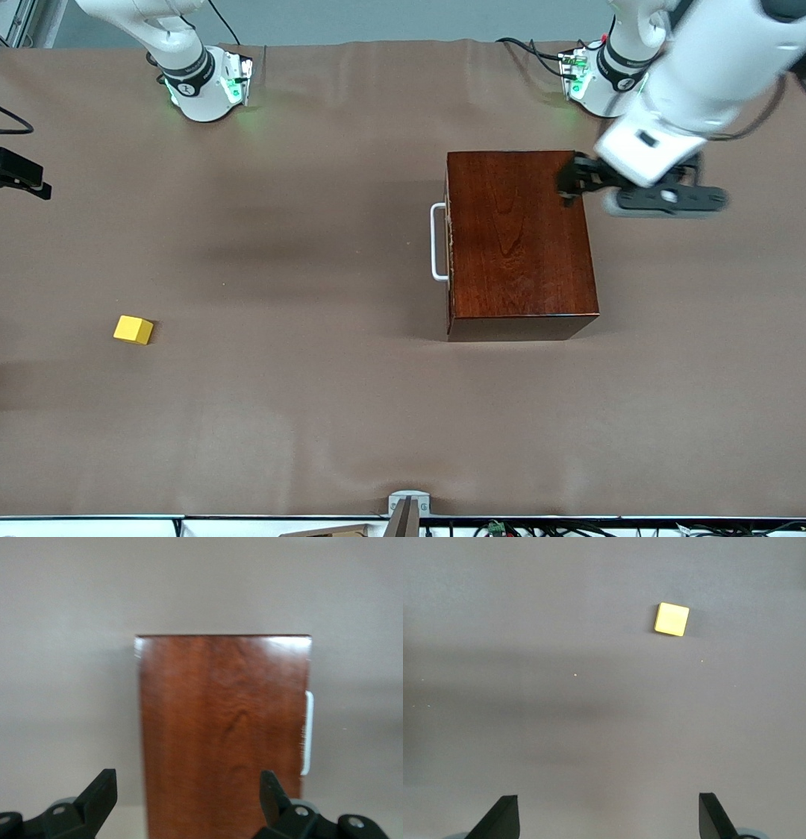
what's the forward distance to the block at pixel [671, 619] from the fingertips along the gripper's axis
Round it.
15 inches more.
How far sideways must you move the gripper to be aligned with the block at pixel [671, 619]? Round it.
Something like 3 inches to the right.
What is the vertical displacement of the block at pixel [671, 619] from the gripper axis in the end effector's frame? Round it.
Go 5 inches up.
